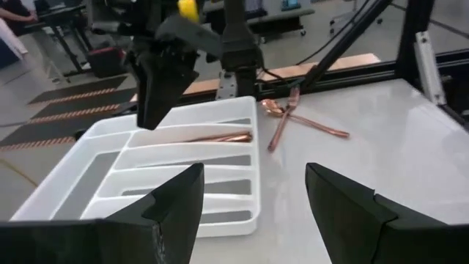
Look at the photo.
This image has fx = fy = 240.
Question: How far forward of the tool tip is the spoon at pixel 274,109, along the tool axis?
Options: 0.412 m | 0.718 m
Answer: 0.412 m

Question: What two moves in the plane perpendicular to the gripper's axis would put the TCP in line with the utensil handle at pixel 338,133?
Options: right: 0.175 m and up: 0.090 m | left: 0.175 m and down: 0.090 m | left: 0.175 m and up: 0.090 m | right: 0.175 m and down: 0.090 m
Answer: right: 0.175 m and down: 0.090 m

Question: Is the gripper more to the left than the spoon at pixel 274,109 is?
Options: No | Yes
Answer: Yes

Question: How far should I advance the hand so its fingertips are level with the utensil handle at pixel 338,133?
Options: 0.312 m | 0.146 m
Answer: 0.312 m

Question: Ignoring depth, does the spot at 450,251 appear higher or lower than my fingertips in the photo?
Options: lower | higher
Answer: lower

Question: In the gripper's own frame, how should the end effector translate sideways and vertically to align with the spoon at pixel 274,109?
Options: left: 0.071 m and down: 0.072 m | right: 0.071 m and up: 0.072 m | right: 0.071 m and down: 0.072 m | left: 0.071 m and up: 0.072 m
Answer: right: 0.071 m and down: 0.072 m

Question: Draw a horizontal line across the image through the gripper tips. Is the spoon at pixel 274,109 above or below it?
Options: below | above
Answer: above

